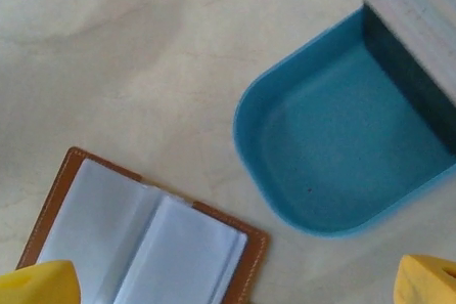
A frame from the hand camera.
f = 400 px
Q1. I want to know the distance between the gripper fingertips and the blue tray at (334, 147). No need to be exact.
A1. About 17 cm from the blue tray at (334, 147).

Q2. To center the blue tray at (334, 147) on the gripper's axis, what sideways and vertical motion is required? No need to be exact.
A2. It's 6 cm right and 5 cm down in the gripper's frame.

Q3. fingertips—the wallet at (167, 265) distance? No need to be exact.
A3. 17 cm.

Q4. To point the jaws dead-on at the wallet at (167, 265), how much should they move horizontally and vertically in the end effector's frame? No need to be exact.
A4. To line the gripper up with the wallet at (167, 265) in its own frame, it should move 4 cm left and 12 cm down.

